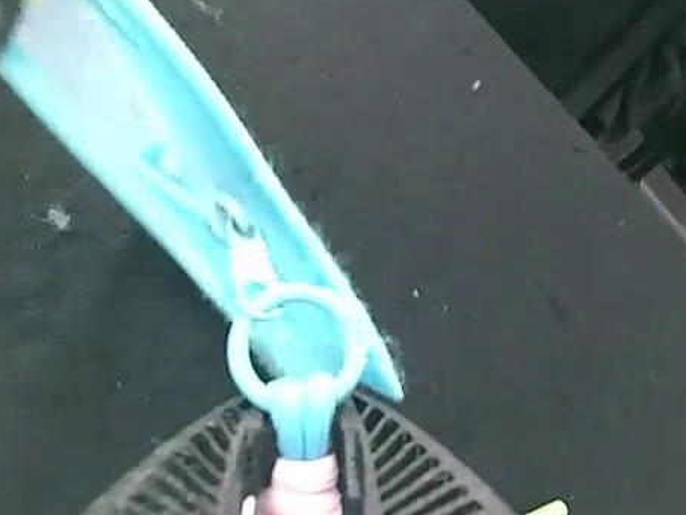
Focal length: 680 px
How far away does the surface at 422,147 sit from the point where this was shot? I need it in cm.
42.0 cm
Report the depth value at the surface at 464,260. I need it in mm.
390 mm
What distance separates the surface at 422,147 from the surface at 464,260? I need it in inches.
3.1 in
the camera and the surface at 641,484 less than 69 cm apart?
yes
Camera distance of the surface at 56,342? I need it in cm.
30.5 cm
